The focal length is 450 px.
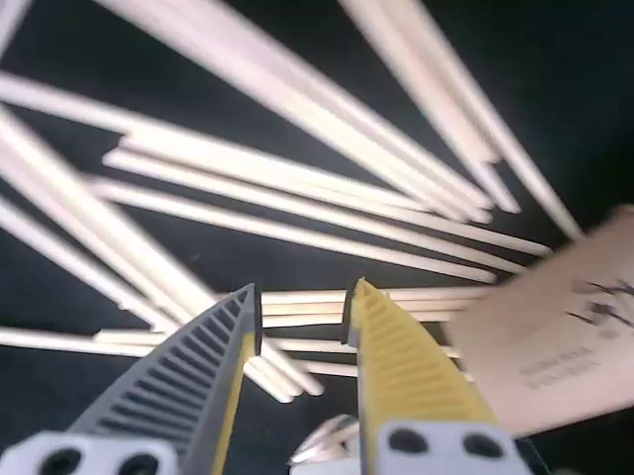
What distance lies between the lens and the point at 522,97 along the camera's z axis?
190 millimetres

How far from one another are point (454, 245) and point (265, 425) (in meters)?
0.144

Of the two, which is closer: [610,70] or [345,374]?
[610,70]

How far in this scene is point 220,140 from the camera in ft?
0.661

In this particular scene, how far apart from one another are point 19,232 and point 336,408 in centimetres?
18.6

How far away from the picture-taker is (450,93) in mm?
191

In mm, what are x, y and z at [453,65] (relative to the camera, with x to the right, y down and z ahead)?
(62, -68, 188)

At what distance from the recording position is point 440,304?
220 millimetres

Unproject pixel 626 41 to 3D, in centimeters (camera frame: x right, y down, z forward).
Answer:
(13.1, -7.7, 18.2)

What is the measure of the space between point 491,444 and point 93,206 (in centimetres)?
19.4

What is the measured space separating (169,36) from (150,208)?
0.076 m

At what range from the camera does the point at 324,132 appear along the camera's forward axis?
0.198 metres

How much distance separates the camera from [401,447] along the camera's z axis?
7.7 cm

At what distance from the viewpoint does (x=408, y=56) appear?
0.617ft

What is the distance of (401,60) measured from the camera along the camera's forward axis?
189mm

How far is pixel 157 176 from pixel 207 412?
5.65 inches

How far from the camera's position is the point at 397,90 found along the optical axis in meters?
0.192

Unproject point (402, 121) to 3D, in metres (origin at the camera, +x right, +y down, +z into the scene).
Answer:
(0.043, -0.047, 0.196)

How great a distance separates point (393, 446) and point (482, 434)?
15 millimetres

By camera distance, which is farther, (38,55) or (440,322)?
(440,322)

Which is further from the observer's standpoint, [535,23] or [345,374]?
[345,374]
